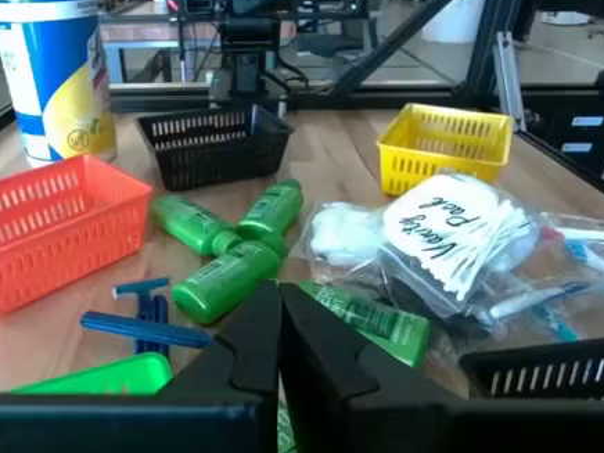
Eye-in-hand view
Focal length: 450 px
(1) Is there more horizontal room between the green Pert bottle located at <394, 327> and the left edge of the photo than between it and the right edge?
Solution: yes
(2) To put the green Pert bottle located at <394, 327> at the image centre by turning the camera, should the camera turn left or right?
Solution: right
